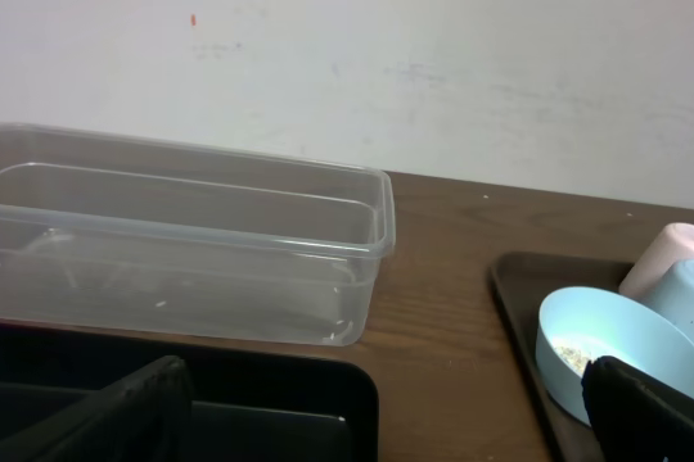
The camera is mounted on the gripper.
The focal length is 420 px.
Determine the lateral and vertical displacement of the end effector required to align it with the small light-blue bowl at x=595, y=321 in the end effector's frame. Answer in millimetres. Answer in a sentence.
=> Aligning the claw with the small light-blue bowl at x=595, y=321 in the gripper frame takes 172 mm to the right and 150 mm down.
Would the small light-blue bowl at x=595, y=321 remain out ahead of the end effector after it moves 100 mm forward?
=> Yes.
